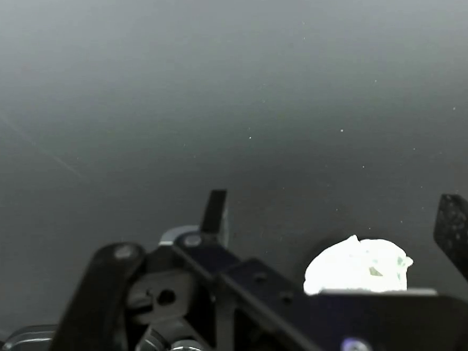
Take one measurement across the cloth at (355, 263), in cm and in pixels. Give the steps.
Actual span: about 14.3 cm
Opposite edges: (308, 265), (413, 262)
Apparent span = sqrt((413 - 308)^2 + (265 - 262)^2) = 105 px
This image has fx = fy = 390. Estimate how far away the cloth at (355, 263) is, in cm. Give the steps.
Depth = focal length * actual span / apparent span = 390 * 14.3 / 105 = 53.1 cm
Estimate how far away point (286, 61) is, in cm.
48.3
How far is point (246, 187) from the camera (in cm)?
53.9
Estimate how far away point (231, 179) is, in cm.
53.5
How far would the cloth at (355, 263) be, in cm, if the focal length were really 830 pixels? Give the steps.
Depth = focal length * actual span / apparent span = 830 * 14.3 / 105 = 113.0 cm
